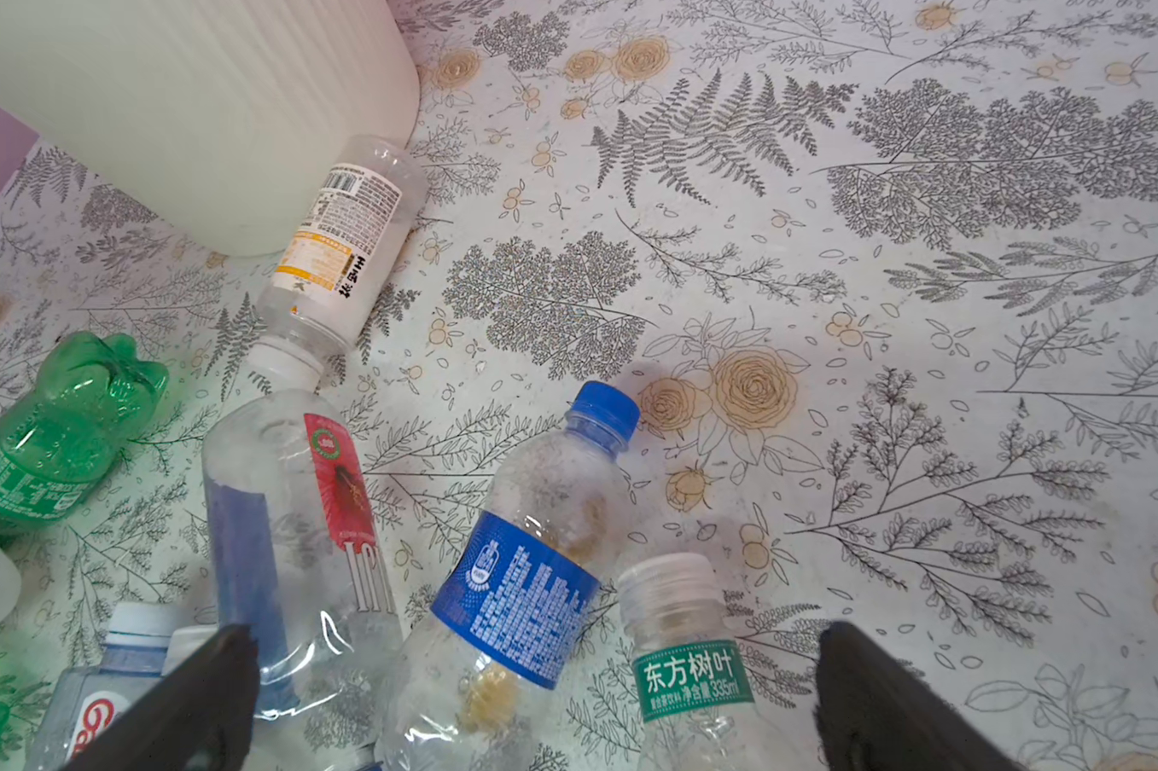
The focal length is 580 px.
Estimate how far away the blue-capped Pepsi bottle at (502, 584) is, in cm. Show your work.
True size ≈ 5.4 cm
Opposite edges: (458, 561), (583, 627)
Size in pixels = √((583 - 458)² + (627 - 561)²) = 141 px
Distance = focal length × true size / size in pixels = 580 × 5.4 / 141 = 22.2 cm
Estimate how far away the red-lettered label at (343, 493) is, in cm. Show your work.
True size ≈ 8.9 cm
Opposite edges: (324, 417), (372, 610)
Size in pixels = √((372 - 324)² + (610 - 417)²) = 199 px
Distance = focal length × true size / size in pixels = 580 × 8.9 / 199 = 25.9 cm
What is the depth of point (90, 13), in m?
0.262
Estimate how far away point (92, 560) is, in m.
0.348
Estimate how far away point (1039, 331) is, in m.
0.253
